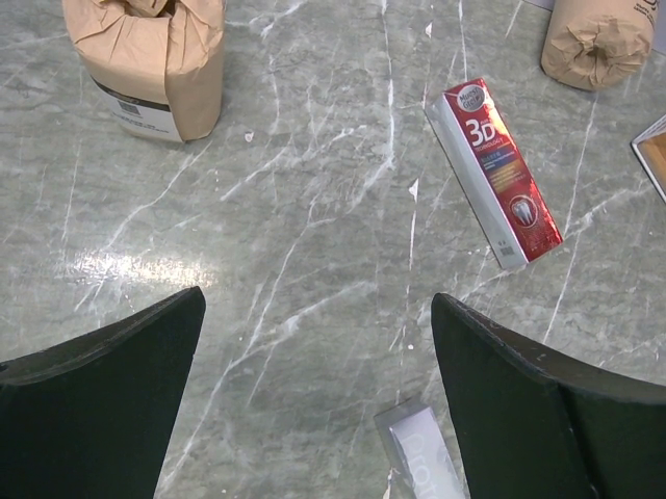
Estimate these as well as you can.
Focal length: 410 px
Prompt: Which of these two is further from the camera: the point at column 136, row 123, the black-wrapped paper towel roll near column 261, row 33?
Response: Not visible

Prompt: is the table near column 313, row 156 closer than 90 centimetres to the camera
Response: Yes

